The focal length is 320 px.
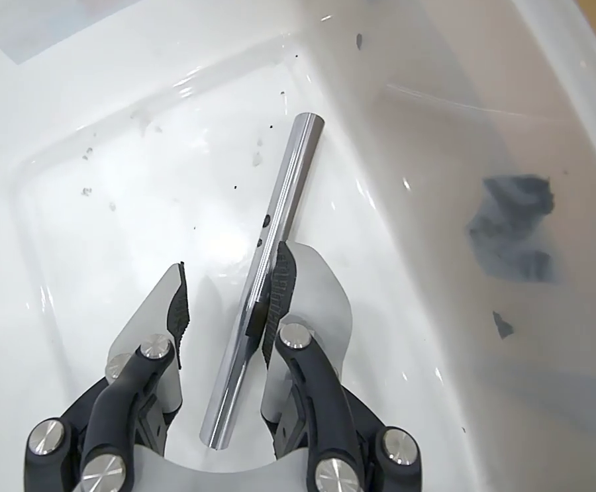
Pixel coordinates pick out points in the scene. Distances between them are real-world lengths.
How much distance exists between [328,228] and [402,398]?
80 mm

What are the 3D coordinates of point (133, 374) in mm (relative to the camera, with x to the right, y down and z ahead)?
(-38, 30, 67)

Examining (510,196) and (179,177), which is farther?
(179,177)

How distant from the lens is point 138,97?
0.16m

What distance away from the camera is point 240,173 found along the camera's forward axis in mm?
155

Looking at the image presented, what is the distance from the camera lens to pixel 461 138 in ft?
0.31

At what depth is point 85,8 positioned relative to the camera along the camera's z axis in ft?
0.36

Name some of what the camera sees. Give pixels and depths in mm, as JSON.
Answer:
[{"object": "slim metal rod", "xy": [267, 238], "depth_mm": 146}]

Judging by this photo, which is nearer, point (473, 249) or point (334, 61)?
point (473, 249)

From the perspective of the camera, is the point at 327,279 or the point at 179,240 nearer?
the point at 327,279

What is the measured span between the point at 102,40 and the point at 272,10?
0.273ft

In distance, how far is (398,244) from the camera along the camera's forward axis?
150 millimetres

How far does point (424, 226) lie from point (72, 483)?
0.435 feet

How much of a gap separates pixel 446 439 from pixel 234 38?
21.0 centimetres

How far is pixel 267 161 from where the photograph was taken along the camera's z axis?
0.511 feet

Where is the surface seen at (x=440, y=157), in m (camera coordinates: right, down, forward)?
(0.042, -0.026, 0.106)

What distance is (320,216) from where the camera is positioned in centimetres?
15.3

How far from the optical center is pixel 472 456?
14.1 cm
